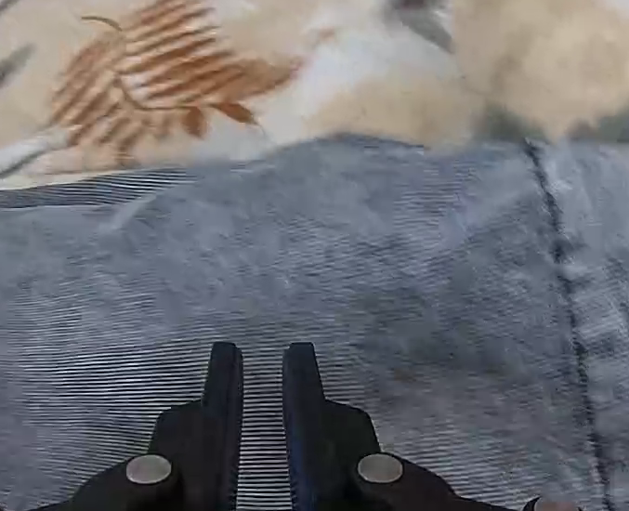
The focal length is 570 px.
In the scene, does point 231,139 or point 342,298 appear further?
point 231,139

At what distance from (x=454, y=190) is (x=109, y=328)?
11.2 centimetres

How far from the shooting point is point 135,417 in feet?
0.51

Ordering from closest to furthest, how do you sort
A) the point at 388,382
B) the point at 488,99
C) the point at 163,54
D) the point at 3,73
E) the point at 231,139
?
the point at 388,382 < the point at 488,99 < the point at 231,139 < the point at 163,54 < the point at 3,73

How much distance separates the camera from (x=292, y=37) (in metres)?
0.26

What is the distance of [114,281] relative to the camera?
178 millimetres

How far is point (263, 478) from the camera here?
0.14 metres

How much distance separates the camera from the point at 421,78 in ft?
0.60

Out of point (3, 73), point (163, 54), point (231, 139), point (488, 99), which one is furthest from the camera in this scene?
point (3, 73)

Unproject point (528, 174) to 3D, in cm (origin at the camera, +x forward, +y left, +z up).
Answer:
(13.9, -5.5, 2.0)

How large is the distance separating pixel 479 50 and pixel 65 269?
17.5 centimetres

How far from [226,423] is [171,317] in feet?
0.26

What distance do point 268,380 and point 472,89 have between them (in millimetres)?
122

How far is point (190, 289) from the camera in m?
0.17

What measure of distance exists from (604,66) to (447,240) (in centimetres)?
12.6

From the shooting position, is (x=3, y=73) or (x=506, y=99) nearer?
(x=506, y=99)

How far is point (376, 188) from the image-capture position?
0.15m

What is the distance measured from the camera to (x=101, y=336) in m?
0.17

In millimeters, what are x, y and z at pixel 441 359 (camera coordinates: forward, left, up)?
(140, -32, -26)

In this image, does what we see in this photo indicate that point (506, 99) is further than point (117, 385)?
Yes

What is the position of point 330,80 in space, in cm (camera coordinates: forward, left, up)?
(18.8, -0.6, 5.9)

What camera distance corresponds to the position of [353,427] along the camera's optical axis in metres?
0.09
